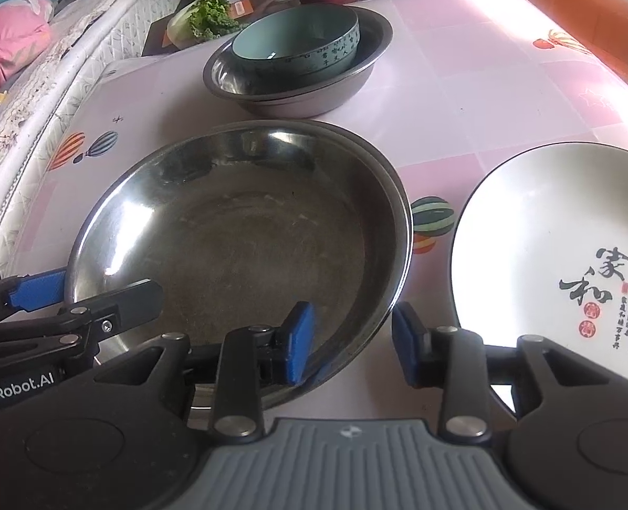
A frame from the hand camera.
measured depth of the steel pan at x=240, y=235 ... 9.2 inches
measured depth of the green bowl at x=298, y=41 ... 13.4 inches
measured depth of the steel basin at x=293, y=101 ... 10.7 inches
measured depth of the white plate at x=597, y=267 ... 7.2 inches
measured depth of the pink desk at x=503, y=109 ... 10.6 inches
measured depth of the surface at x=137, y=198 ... 9.1 inches
